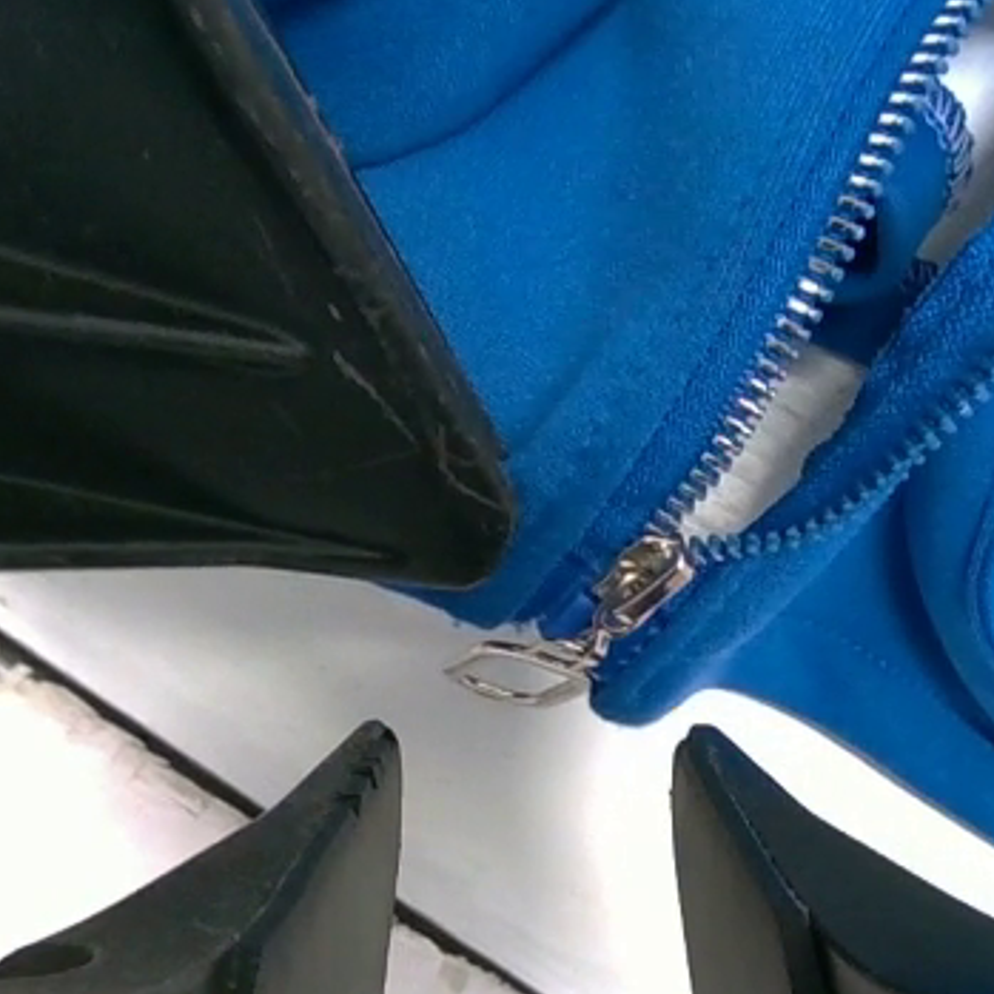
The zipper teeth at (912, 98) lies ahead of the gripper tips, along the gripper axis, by 4.4 centimeters.
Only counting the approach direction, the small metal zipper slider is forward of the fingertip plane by 0.8 centimeters.
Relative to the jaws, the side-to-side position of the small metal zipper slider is 1.4 centimeters right.
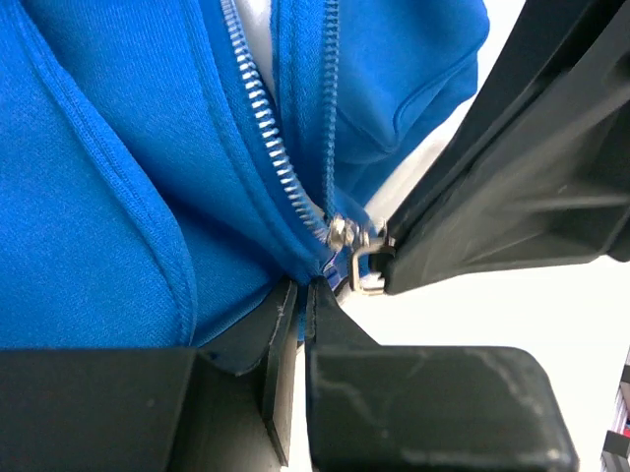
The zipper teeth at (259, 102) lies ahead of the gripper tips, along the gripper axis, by 2.0 centimeters.
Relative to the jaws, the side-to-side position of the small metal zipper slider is 1.7 centimeters right.
